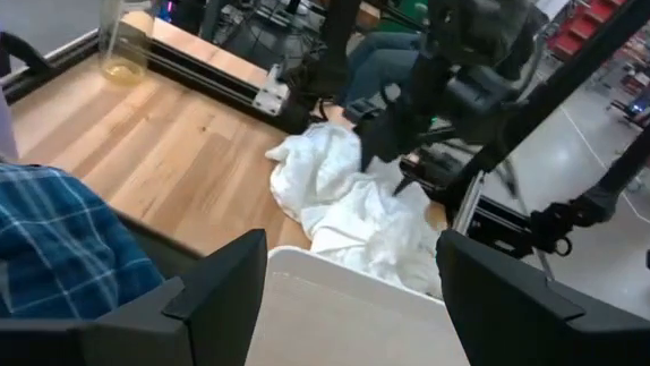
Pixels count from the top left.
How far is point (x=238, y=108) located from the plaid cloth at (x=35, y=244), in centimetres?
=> 56 cm
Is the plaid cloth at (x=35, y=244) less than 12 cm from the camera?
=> nope
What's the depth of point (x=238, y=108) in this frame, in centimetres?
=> 70 cm
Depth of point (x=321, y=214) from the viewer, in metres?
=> 0.57 m
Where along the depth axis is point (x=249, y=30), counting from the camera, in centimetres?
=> 239 cm
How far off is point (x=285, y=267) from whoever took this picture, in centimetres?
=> 26 cm
